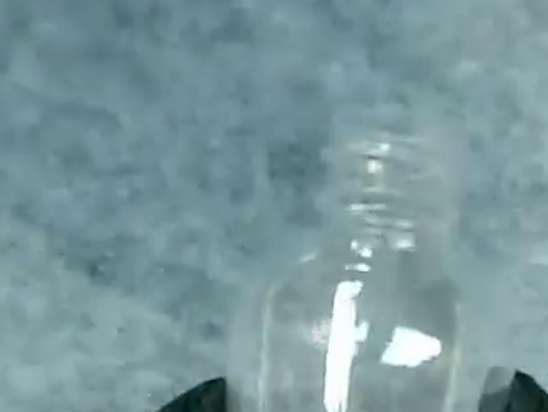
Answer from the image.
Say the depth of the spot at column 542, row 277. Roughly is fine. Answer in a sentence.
The camera is 12 cm from the spot at column 542, row 277.
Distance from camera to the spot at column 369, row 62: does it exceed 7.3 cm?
Yep.
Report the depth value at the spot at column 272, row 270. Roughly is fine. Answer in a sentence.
Its depth is about 13 cm.
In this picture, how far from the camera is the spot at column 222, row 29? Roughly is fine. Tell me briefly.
About 11 cm.
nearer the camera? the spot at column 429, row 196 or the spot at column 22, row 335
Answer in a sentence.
The nearer one is the spot at column 429, row 196.
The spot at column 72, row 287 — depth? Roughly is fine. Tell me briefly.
Close to 14 cm.
